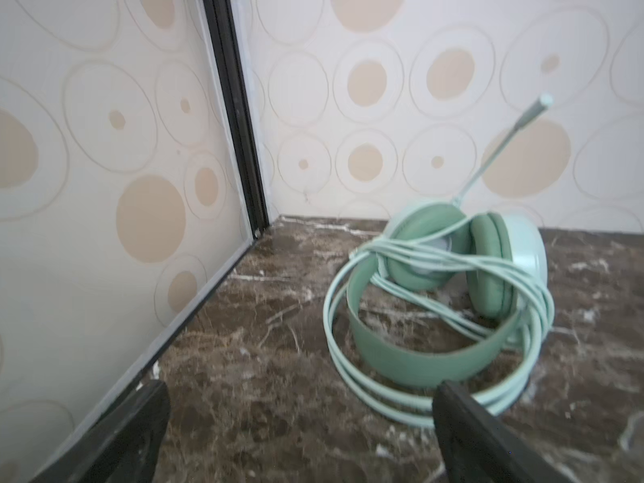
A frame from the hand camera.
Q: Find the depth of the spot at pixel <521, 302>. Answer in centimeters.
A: Estimated at 23.2 centimeters.
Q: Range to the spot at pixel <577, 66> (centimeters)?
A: About 35.6 centimeters from the camera.
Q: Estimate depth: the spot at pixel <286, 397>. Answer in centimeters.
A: I'd say 23.5 centimeters.
